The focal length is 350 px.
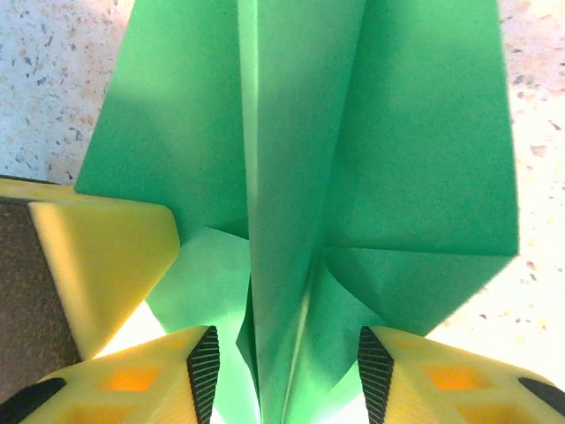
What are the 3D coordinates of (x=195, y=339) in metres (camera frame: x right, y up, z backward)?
(-0.021, -0.029, -0.080)

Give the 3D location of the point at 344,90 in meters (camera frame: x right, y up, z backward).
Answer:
(0.016, 0.032, -0.088)

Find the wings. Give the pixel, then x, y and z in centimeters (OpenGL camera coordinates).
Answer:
(424,159), at (3.7, 1.5, -9.1)

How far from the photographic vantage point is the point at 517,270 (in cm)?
10.1

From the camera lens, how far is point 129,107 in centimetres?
9.4

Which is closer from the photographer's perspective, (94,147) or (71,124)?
(94,147)

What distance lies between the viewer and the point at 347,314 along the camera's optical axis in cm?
10.0

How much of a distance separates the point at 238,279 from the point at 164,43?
69 millimetres

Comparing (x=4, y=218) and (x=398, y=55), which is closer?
(x=4, y=218)

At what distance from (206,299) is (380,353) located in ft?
0.182

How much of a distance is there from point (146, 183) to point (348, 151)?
5.8 cm

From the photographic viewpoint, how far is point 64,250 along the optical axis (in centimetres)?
6.6

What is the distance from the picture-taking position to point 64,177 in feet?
0.410

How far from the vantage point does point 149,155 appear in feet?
0.319

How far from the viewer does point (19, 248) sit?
62 mm

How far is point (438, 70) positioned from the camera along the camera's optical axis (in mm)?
87

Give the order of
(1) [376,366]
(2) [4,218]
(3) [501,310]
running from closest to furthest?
(2) [4,218] → (1) [376,366] → (3) [501,310]

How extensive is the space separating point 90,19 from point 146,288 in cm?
9.1
